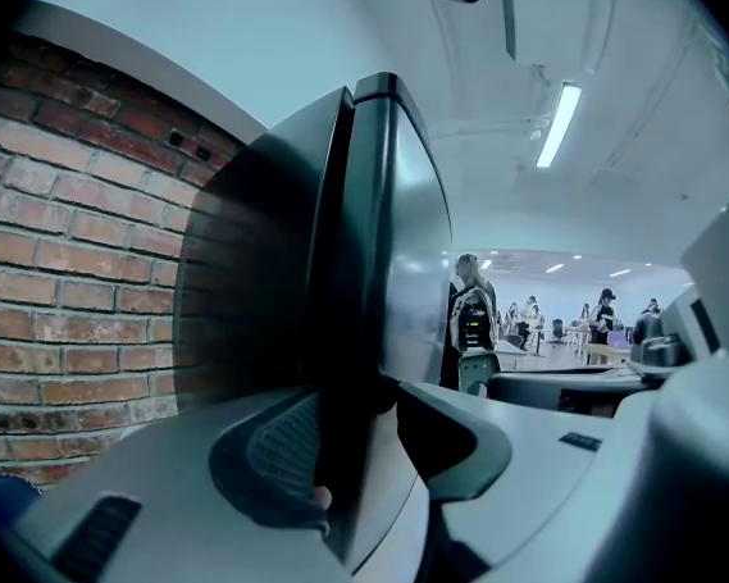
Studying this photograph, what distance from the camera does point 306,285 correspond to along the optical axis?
0.328 feet

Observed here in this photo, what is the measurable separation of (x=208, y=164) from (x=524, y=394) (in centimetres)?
66.5

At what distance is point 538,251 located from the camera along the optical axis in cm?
237.2

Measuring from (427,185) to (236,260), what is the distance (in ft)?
0.513

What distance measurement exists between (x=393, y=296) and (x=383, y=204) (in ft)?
0.158

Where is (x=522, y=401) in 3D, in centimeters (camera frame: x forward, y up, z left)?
(12.4, -9.3, -13.2)

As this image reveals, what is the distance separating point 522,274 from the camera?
3572mm

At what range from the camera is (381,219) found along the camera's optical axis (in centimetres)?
9.3

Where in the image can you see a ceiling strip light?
(557, 123)

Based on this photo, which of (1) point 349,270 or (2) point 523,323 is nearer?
(1) point 349,270

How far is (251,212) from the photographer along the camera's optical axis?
0.126 metres

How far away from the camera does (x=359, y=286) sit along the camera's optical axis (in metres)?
0.092

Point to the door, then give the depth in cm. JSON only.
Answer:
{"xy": [406, 238], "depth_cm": 10.9}

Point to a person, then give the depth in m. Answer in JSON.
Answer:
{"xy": [466, 269], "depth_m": 1.430}

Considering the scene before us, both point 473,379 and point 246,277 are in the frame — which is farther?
point 473,379

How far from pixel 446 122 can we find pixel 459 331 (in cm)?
191.3

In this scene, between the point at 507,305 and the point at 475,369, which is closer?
the point at 475,369

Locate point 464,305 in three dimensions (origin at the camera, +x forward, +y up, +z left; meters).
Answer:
(1.290, -0.103, -0.707)

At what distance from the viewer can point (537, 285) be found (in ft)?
11.233

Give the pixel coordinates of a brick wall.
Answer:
(63, 301)

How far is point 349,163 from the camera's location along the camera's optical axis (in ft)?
0.325
